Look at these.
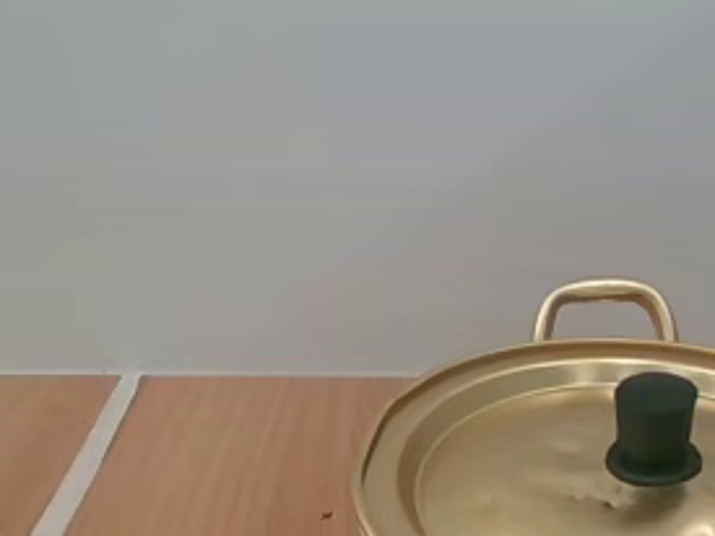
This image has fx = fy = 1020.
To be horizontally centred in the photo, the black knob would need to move left.
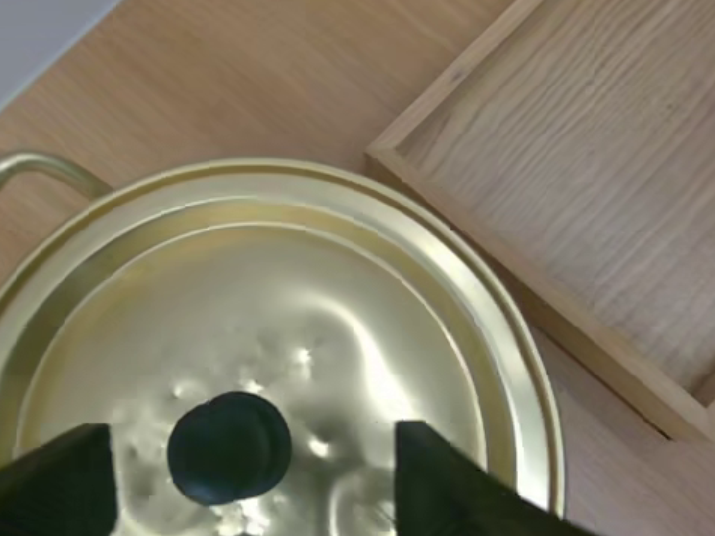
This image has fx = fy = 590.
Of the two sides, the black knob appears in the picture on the left.
